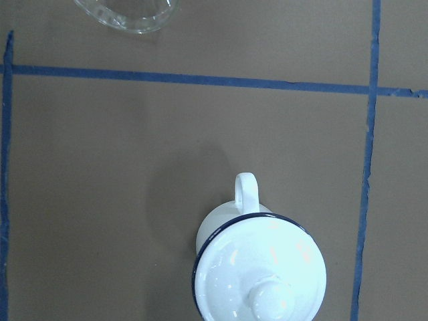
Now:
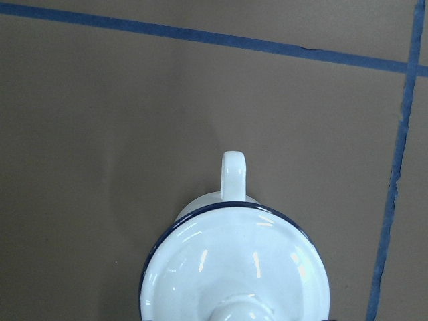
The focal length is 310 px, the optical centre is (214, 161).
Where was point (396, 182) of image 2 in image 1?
[368, 179]
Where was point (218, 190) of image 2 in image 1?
[232, 199]
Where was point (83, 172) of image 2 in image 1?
[123, 197]
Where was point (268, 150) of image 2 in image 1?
[267, 165]
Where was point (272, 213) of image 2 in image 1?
[280, 218]
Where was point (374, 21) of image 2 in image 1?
[341, 55]
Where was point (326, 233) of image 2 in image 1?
[318, 224]
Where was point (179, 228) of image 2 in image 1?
[215, 238]
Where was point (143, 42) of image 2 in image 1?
[161, 89]
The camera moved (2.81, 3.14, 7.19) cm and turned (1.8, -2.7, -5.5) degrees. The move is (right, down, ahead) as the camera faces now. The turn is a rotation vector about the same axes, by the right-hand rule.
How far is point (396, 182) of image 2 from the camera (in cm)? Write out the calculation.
Same point in image 1: (368, 179)
Lens distortion: small
Without the rotation = (368, 179) rotated by (-1.8, 2.7, 5.5) degrees = (384, 205)
Parallax in y = 205 - 182 = 23 px
Pixels from centre = 205 - 161 = 44 px
Depth = (focal length × move down - pixels from centre × move ahead) / parallax = (310 × 3.14 - 44 × 7.19) / 23 = (973.4 - 316.36) / 23 = 657.04 / 23 = 28.6 cm
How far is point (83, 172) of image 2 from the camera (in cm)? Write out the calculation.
Same point in image 1: (123, 197)
Lens distortion: small
Without the rotation = (123, 197) rotated by (-1.8, 2.7, 5.5) degrees = (135, 198)
Parallax in x = 135 - 83 = 52 px
Pixels from centre = 135 - 214 = -79 px
Depth = (focal length × move right - pixels from centre × move ahead) / parallax = (310 × 2.81 - (-79) × 7.19) / 52 = (871.1 - (-568.01)) / 52 = 1439.11 / 52 = 27.7 cm
